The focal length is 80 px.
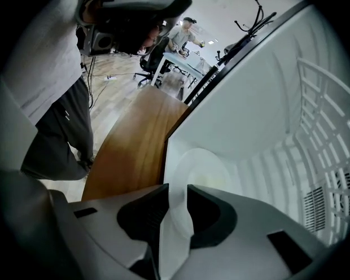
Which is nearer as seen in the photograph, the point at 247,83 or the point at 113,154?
the point at 247,83

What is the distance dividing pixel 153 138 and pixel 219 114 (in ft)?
0.538

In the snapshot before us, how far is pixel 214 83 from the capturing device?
0.091m

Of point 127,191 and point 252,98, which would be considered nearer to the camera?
point 252,98

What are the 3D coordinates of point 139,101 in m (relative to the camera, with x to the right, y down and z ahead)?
(-0.118, -0.129, 0.260)

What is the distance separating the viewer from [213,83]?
9.2cm

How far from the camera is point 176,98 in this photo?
37.5 cm

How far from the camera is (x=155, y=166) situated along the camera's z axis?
0.609 feet

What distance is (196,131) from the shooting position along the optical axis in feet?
0.469

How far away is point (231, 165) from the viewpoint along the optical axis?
0.690 feet

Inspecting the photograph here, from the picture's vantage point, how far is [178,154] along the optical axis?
0.524ft

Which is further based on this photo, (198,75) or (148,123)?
(198,75)

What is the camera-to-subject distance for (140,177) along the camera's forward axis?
15.8 centimetres

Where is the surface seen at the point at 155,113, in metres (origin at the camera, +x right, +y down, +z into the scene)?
(-0.063, -0.085, 0.266)

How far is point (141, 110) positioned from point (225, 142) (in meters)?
0.241

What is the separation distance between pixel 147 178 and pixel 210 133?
15.3 cm

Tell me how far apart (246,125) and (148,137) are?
212mm
